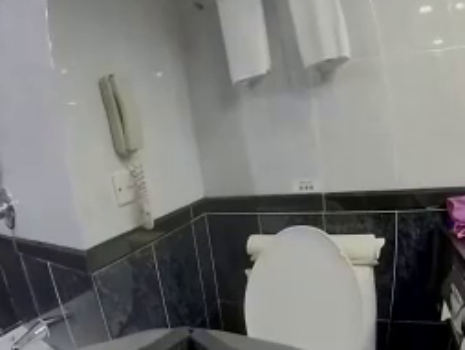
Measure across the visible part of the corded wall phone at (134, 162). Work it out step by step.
Physical span ≈ 42.1 cm
Opposite edges: (113, 75), (150, 228)
Span in the image = √((150 − 113)² + (228 − 75)²) = 157 px
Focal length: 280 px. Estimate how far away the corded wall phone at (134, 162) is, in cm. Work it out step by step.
Depth = focal length × physical span ÷ span in the image = 280 × 42.1 ÷ 157 = 75.1 cm
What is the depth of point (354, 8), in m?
0.670
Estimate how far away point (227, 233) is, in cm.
107.7
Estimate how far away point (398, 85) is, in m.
0.660
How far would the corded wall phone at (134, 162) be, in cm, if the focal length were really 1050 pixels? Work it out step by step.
Depth = focal length × physical span ÷ span in the image = 1050 × 42.1 ÷ 157 = 281.6 cm
